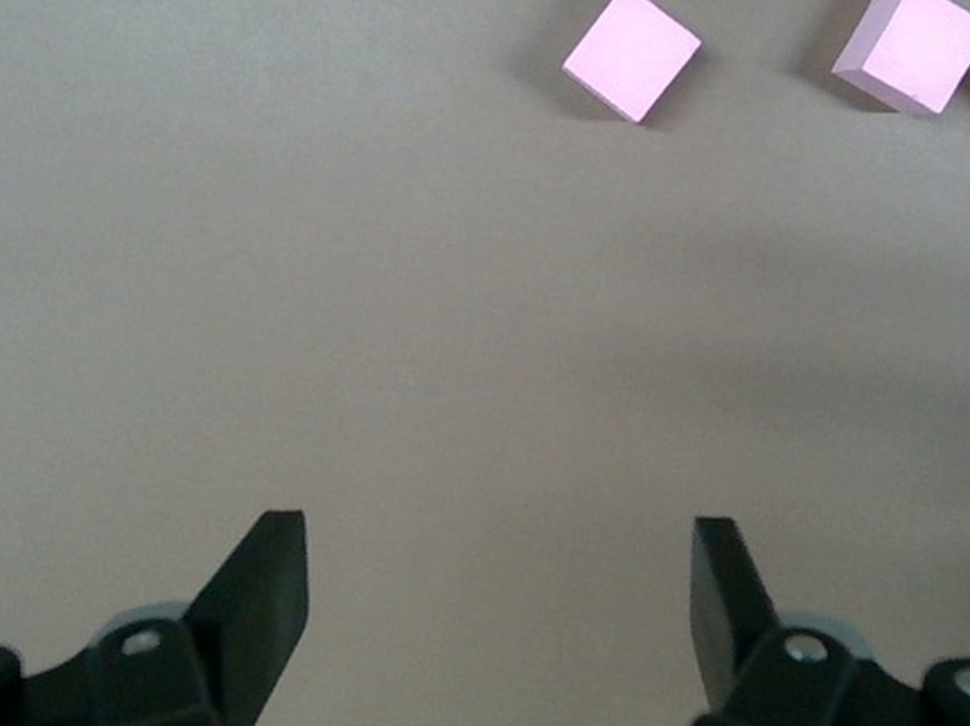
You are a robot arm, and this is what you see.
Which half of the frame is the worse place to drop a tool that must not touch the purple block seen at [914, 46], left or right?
Right

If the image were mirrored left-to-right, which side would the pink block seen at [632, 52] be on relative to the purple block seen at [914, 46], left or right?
Right

